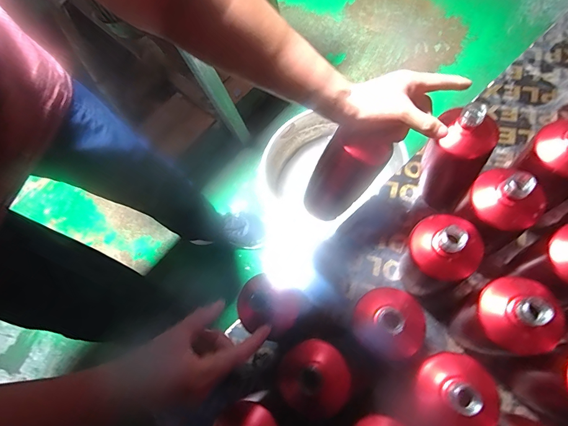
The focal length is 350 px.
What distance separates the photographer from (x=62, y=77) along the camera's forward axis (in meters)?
0.470

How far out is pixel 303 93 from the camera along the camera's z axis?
375 mm

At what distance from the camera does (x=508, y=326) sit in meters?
0.354

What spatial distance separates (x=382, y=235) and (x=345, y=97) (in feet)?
0.949

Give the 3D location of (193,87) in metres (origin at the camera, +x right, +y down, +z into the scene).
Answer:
(-0.308, -0.428, 1.178)

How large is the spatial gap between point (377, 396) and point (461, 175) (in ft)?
1.200

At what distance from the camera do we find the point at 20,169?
0.443m

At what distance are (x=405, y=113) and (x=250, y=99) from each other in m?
0.823

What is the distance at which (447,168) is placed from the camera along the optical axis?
582 millimetres

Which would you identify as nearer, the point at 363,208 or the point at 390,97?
the point at 390,97

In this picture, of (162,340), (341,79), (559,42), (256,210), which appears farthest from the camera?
(256,210)

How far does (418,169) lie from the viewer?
0.616 m

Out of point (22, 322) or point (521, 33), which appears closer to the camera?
point (22, 322)

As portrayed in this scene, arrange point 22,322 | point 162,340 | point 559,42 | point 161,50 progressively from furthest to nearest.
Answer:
point 161,50 > point 559,42 > point 22,322 > point 162,340

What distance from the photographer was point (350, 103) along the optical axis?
38.8 cm

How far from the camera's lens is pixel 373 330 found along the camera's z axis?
0.408m

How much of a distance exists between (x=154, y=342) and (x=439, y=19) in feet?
4.185

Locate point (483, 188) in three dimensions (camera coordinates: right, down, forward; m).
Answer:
(0.242, -0.030, 0.419)

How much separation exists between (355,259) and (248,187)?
542 millimetres

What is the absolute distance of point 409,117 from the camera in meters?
0.385

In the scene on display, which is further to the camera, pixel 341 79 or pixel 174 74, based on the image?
pixel 174 74

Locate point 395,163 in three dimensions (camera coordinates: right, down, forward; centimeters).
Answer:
(26.8, -12.0, 83.2)

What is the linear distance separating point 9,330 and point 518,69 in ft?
4.875
